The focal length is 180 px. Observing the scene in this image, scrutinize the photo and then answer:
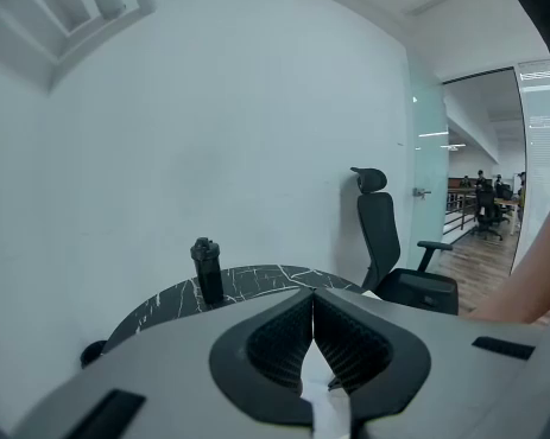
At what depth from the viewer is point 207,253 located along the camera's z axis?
53.7 cm

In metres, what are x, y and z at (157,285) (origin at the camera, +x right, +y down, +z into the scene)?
(-0.618, 0.343, 0.871)

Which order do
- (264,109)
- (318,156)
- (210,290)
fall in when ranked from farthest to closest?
1. (318,156)
2. (264,109)
3. (210,290)

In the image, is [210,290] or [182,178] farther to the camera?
[182,178]

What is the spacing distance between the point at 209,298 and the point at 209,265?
0.127m

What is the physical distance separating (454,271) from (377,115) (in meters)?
2.181

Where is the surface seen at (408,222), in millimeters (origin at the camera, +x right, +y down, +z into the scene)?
(1224, 49, 1376)

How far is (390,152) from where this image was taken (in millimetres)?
1188

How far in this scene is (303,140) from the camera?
96.5 cm

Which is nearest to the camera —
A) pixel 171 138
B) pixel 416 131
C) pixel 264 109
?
pixel 171 138

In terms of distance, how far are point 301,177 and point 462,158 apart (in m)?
5.178

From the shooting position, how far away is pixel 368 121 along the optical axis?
107.5 cm

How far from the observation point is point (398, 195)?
4.238ft

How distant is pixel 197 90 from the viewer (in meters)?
0.757

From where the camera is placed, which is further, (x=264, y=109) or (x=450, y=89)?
(x=450, y=89)

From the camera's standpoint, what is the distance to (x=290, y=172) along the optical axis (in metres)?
0.979

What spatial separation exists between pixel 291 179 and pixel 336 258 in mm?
633

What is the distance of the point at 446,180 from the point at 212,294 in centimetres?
250.8

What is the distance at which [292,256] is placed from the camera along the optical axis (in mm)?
1078

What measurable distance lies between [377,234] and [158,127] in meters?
1.276

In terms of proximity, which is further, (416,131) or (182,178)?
(416,131)

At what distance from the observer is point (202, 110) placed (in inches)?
31.01

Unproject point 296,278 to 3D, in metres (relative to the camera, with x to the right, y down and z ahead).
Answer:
(0.080, 0.238, 0.705)
